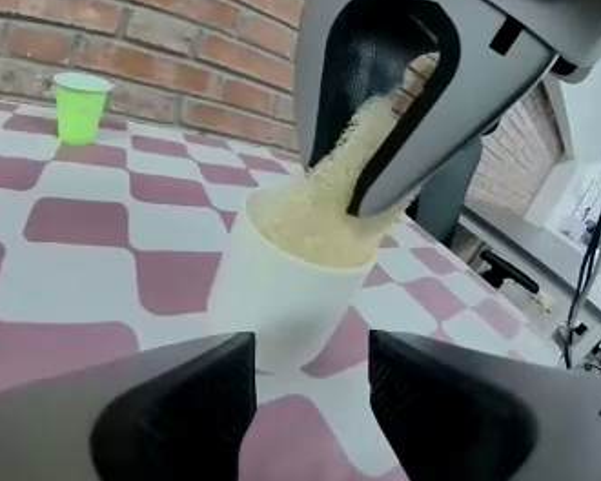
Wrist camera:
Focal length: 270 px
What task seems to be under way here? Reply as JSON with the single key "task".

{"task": "putting a pale yellow, stringy-looking item into a white container"}

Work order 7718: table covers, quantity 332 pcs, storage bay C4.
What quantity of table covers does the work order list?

The work order lists 332 pcs.

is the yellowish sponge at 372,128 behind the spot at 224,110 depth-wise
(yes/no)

no

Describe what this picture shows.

A grey and black gripper holds a pale yellow, stringy-looking item in a white container on a pink and white checked surface, with a green cup and a brick wall behind.

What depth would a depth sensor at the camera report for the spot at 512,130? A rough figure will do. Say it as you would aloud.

one hundred eleven centimetres

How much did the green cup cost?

Can't tell from the photo.

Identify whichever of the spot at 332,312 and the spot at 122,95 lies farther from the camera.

the spot at 122,95

